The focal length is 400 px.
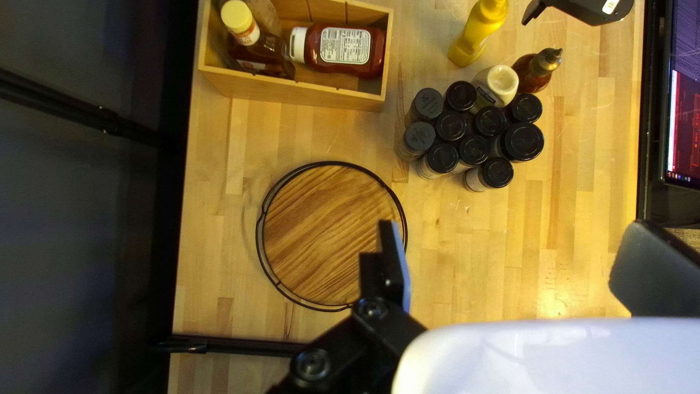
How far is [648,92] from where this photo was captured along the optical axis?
2.211 ft

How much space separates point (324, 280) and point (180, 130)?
53.3 centimetres

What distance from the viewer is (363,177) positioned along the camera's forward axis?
650 mm

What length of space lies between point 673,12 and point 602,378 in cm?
84.0

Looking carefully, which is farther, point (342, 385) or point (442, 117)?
point (442, 117)

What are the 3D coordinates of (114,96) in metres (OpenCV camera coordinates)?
(-0.437, -0.186, 0.731)

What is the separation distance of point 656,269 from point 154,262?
2.935 feet

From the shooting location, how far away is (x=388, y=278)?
0.367 feet

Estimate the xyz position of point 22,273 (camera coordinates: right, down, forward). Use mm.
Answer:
(-456, 106, 541)

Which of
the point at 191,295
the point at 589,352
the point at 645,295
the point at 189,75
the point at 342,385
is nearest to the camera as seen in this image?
the point at 589,352

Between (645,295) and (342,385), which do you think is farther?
(645,295)

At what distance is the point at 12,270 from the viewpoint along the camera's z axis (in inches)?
20.77

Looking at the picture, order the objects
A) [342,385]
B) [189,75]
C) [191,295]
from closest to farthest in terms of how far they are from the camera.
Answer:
[342,385] < [191,295] < [189,75]

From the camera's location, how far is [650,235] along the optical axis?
0.134 metres

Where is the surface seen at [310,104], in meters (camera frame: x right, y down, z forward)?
(-0.066, -0.155, 0.670)

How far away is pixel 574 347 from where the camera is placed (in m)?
0.075

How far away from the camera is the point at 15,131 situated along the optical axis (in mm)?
526

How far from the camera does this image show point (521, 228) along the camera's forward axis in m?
0.669

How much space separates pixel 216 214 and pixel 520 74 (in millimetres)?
524

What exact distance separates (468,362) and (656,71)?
81.0 centimetres

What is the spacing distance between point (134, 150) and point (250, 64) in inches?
14.08

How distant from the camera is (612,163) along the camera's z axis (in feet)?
2.210
